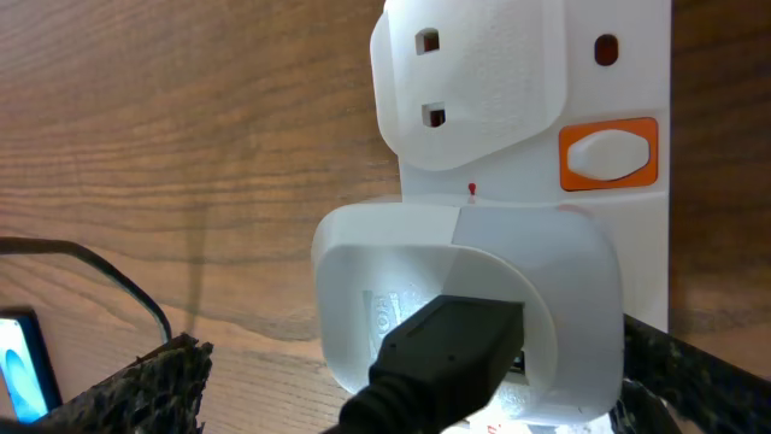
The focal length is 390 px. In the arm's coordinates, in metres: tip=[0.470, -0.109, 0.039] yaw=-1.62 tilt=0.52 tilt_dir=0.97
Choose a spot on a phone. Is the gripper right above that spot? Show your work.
Phone: at (25, 363)
Spot straight below the gripper: (381, 358)
Error right in the image ~ -0.336 m
Error up in the image ~ -0.116 m
Image right, in the arm's axes = (cos(yaw), sin(yaw)) = (cos(-1.62), sin(-1.62)) = (-0.049, -0.999)
Image up, in the arm's axes = (-sin(yaw), cos(yaw)) = (0.999, -0.049)
Move = error right * image right + error up * image up = -0.336 * (-0.049, -0.999) + (-0.116) * (0.999, -0.049) = (-0.099, 0.341) m
Goal = tip + move = (0.470, -0.109) + (-0.099, 0.341) = (0.371, 0.232) m
Length of the move = sqrt((-0.099)**2 + 0.341**2) = 0.355 m
Lined up (within 0.02 m)? 0.355 >= 0.02, so no
